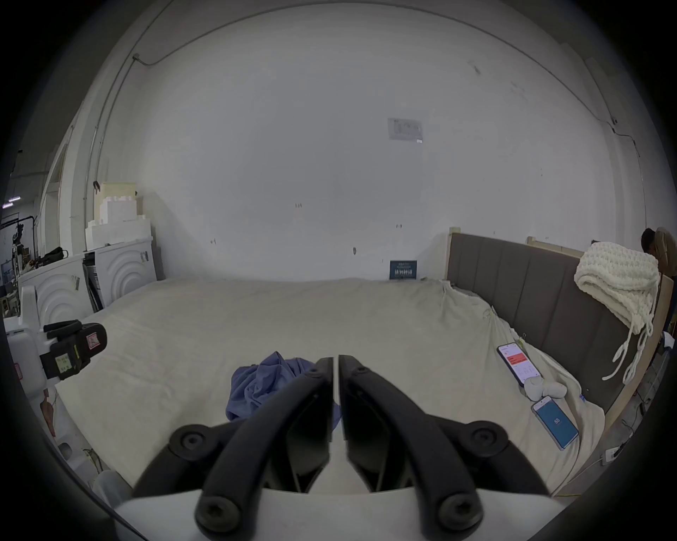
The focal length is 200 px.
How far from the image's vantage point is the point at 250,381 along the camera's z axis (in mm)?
308

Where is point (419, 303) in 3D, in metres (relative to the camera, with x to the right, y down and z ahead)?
(0.346, 0.138, 0.812)

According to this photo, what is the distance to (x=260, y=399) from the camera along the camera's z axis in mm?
260

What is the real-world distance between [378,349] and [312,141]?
3.883ft

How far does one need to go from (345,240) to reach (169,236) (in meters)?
1.43

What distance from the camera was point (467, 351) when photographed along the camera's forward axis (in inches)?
18.30

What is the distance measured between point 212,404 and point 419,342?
56.5 centimetres

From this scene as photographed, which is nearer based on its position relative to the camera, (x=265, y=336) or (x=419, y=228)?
(x=265, y=336)

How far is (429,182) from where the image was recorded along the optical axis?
3.594 feet

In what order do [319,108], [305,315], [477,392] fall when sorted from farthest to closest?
[319,108], [305,315], [477,392]

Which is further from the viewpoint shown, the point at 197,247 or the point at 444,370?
the point at 197,247

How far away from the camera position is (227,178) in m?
1.13

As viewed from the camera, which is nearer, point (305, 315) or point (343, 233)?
point (305, 315)

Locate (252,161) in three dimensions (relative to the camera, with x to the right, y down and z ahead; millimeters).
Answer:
(-557, -714, 1101)

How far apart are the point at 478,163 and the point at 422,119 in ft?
1.60

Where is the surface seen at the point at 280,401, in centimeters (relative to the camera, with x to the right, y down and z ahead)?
(-2.2, 4.8, 6.3)

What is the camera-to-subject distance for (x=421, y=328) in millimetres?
613

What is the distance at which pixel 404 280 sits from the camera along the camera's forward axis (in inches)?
48.98

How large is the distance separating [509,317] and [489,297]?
0.498ft

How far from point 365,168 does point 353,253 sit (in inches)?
20.59

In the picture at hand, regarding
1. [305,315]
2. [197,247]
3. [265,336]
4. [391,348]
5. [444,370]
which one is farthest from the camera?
[197,247]

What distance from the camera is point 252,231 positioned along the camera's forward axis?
121.1 cm

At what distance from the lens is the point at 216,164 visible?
1104mm
